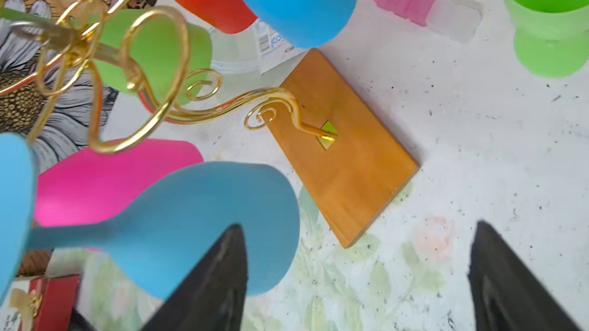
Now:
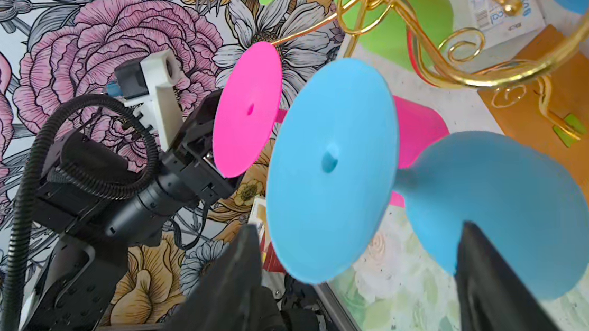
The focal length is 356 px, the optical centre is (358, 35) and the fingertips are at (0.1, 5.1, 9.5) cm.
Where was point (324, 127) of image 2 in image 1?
out of view
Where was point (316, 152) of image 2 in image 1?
out of view
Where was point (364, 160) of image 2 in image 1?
[7, 239]
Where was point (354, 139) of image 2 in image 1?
[0, 220]
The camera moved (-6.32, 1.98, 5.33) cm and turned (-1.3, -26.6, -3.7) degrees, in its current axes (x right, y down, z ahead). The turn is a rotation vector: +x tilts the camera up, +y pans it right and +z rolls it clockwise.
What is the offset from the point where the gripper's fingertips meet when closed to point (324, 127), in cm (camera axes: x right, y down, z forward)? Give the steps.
Match in image 1: out of view, so can't triangulate
Depth by eye ≈ 14.5 cm
Right of the camera ≈ -1.4 cm
Down from the camera ≈ 3.5 cm
From the fingertips = (right, down, depth) − fingertips = (-1.4, 3.5, 14.5) − (0.1, 5.1, 9.5) = (-1.5, -1.6, 5.0) cm
Between the fingers? no
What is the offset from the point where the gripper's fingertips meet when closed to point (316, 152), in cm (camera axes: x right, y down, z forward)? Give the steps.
Match in image 1: out of view, so can't triangulate
Depth by eye ≈ 14.3 cm
Right of the camera ≈ -1.7 cm
Down from the camera ≈ 4.4 cm
From the fingertips = (right, down, depth) − fingertips = (-1.7, 4.4, 14.3) − (0.1, 5.1, 9.5) = (-1.8, -0.7, 4.8) cm
Between the fingers? no
